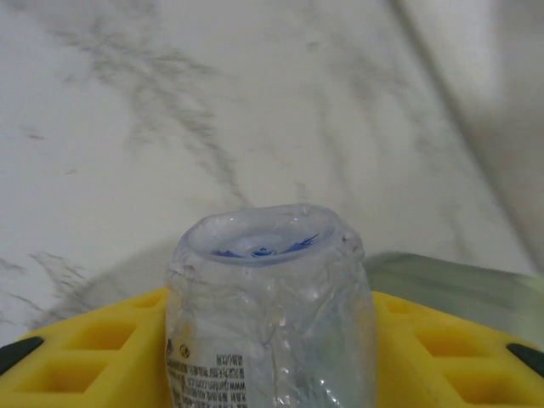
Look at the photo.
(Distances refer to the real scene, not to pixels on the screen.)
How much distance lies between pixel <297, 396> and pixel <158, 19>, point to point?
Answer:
22.5cm
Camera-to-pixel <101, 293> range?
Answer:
20.6cm
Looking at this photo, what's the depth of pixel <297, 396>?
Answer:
6.6cm
